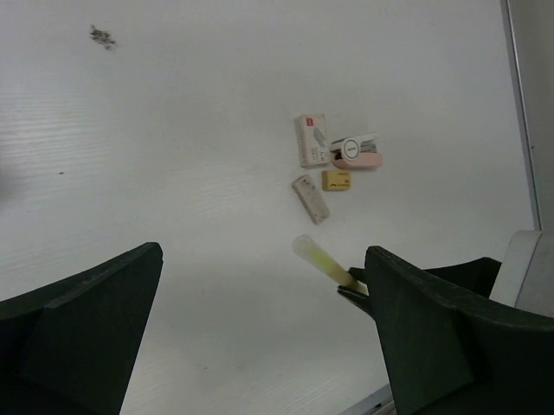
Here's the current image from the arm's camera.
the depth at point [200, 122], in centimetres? 32
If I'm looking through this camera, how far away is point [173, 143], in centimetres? 31
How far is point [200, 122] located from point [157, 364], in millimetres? 227
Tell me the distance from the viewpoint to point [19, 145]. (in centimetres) 26
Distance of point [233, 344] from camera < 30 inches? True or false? true
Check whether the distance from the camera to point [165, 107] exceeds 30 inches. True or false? false
